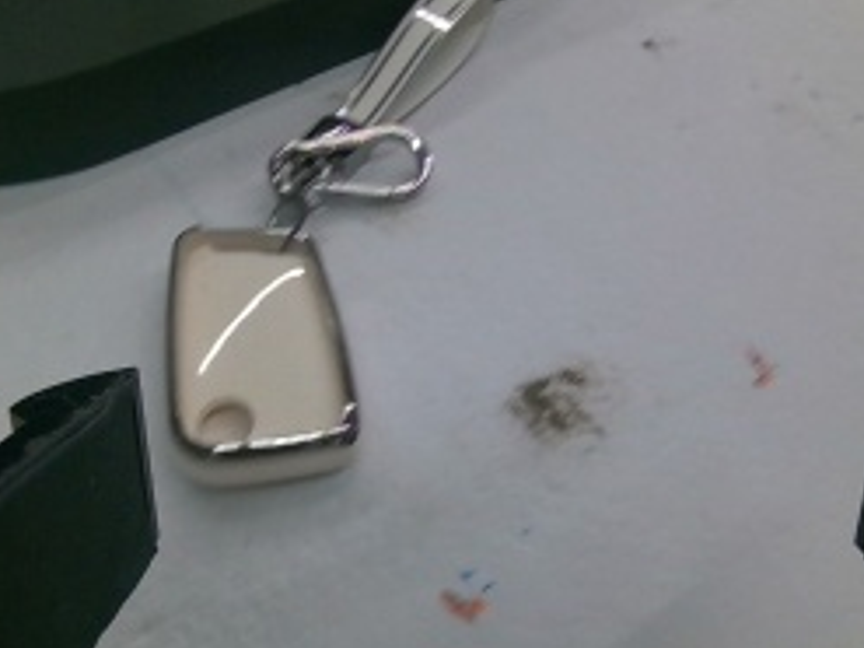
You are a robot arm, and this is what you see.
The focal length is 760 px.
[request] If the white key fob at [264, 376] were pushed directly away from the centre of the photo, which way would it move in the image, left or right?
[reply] left
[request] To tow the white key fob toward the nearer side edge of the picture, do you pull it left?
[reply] yes
